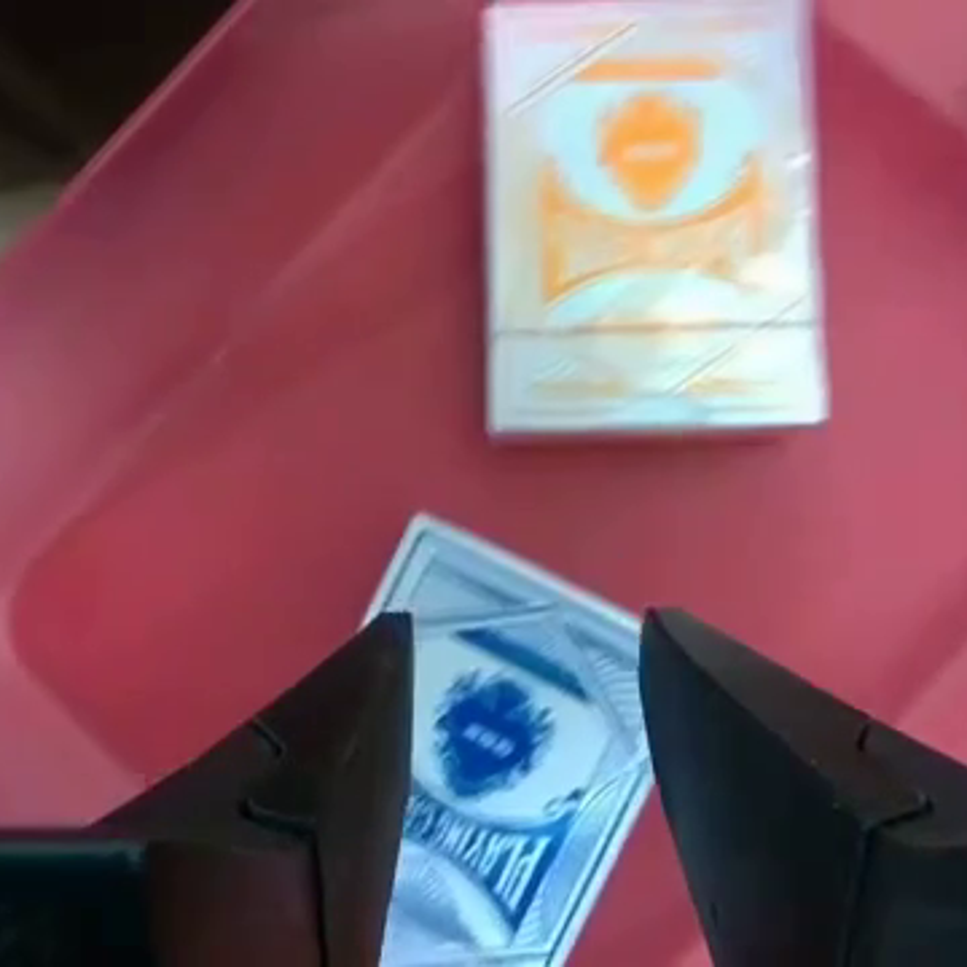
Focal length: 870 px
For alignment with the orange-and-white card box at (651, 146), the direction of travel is right.
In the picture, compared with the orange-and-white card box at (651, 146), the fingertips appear lower.
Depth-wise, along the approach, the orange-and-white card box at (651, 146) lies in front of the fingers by 9.2 centimeters.
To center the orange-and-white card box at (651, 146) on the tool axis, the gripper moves 2.9 centimeters to the right and 6.1 centimeters up.
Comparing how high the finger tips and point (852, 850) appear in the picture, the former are higher.
